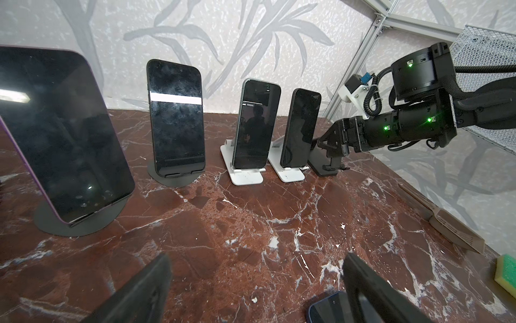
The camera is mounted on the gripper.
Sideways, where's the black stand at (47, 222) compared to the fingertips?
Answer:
9.3in left
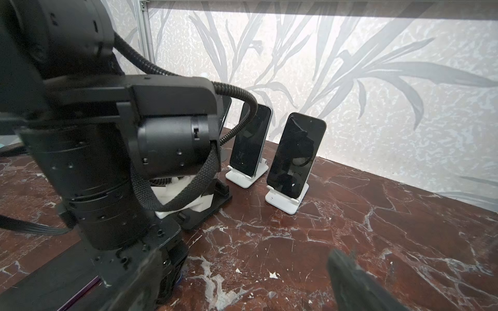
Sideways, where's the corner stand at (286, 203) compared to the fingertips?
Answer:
3.3in right
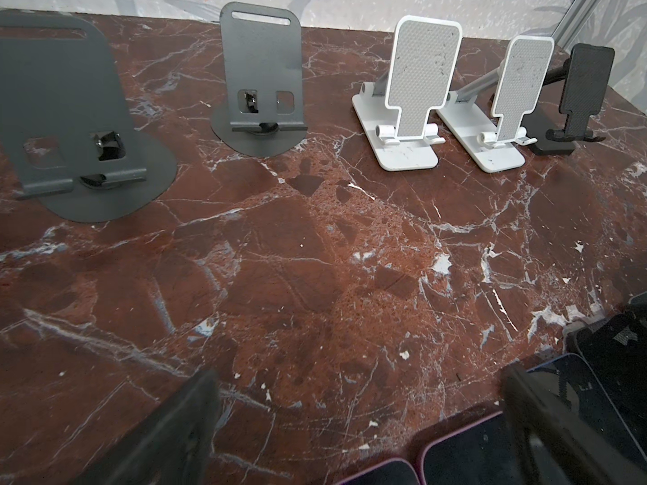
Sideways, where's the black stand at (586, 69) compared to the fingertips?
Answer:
9.9in right
